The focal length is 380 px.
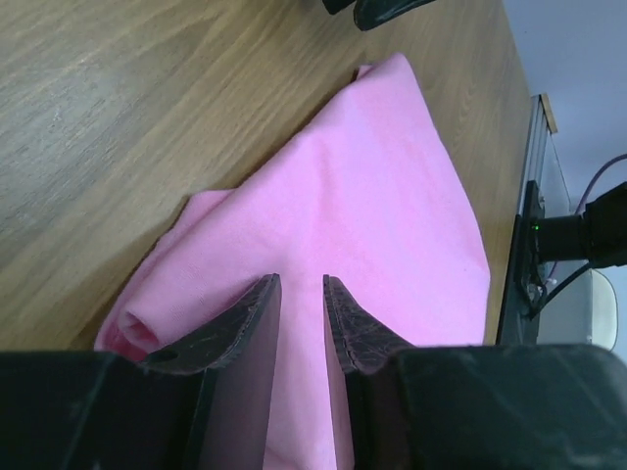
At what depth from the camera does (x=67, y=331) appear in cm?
11.7

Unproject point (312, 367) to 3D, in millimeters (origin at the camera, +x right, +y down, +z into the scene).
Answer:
(-2, 56, 168)

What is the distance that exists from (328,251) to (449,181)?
0.141 metres

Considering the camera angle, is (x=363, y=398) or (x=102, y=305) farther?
(x=102, y=305)

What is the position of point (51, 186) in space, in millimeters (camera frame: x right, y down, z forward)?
(-82, -17, 117)

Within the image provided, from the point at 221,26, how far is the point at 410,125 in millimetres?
132

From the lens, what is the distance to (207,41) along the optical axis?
0.165 metres

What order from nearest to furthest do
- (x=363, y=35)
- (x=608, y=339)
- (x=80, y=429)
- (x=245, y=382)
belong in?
(x=80, y=429)
(x=245, y=382)
(x=363, y=35)
(x=608, y=339)

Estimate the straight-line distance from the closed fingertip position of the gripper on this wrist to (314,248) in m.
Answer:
0.031

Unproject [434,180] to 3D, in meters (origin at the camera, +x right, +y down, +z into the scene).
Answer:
(0.082, -0.042, 0.265)

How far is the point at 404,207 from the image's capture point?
0.235 meters

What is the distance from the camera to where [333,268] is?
0.186 metres

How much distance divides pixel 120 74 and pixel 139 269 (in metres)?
0.070

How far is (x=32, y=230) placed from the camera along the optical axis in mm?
113

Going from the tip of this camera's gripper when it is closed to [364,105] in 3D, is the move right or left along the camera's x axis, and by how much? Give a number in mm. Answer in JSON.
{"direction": "right", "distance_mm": 33}

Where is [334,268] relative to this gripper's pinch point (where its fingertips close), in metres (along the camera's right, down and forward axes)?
(0.015, -0.003, 0.036)

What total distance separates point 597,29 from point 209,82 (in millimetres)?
678

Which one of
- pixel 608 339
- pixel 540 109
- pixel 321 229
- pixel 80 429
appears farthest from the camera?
pixel 608 339

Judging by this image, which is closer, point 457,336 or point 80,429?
point 80,429

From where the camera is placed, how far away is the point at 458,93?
1.288ft

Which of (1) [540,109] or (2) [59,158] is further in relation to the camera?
(1) [540,109]

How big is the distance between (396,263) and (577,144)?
2.409ft

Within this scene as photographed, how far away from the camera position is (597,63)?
2.021ft

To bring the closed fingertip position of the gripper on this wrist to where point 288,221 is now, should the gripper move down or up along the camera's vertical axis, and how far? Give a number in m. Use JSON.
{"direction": "up", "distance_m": 0.024}

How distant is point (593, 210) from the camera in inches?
18.99

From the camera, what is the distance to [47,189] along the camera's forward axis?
0.382 feet

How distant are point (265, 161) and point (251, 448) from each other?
13.1 centimetres
